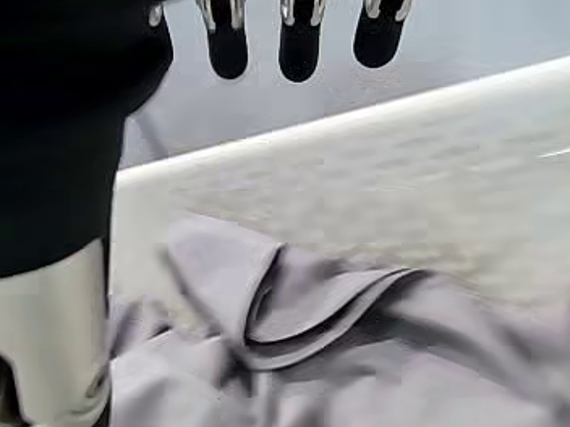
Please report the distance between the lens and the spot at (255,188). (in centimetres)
28.6 cm.
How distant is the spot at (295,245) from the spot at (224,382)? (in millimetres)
88 mm.
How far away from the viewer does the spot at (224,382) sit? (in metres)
0.244 m.
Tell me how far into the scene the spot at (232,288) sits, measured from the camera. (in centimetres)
27.0 cm.
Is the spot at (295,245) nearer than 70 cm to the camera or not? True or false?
True.
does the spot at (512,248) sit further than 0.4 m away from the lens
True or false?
False.
